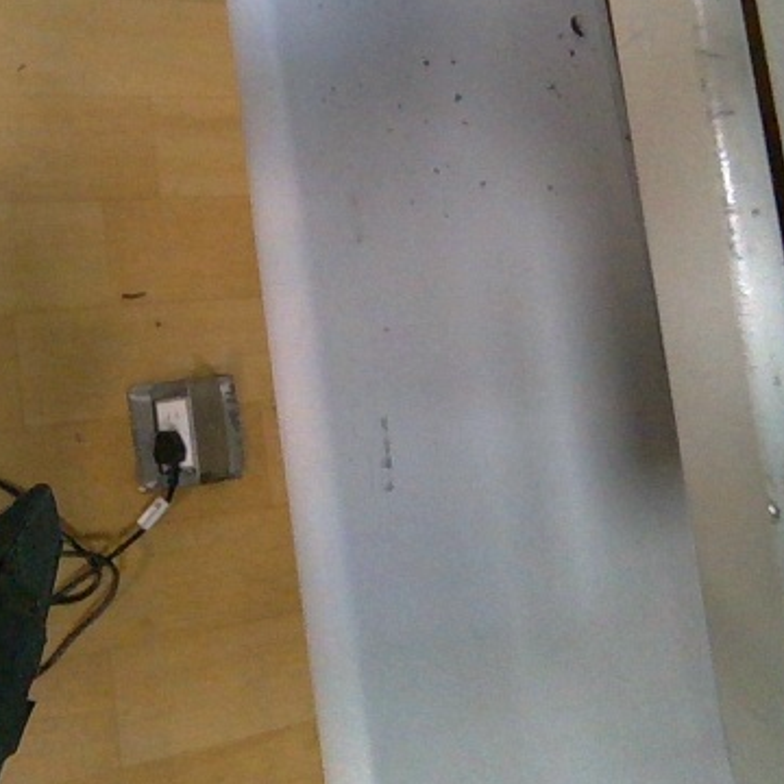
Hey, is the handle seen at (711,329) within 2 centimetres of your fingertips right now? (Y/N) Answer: N.
